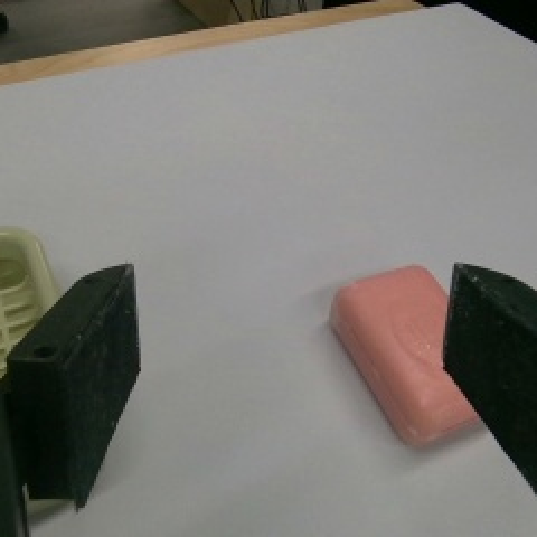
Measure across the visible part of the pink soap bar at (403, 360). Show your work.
True size: about 7.6 cm
Opposite edges: (379, 276), (427, 442)
Size in the image = sqrt((427 - 379)^2 + (442 - 276)^2) = 173 px
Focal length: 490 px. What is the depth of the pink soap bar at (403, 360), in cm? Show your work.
Distance = focal length * true size / size in the image = 490 * 7.6 / 173 = 21.5 cm
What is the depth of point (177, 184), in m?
0.306
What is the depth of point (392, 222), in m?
0.303
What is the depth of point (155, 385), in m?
0.217
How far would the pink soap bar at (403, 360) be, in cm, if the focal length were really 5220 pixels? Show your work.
Distance = focal length * true size / size in the image = 5220 * 7.6 / 173 = 229.3 cm
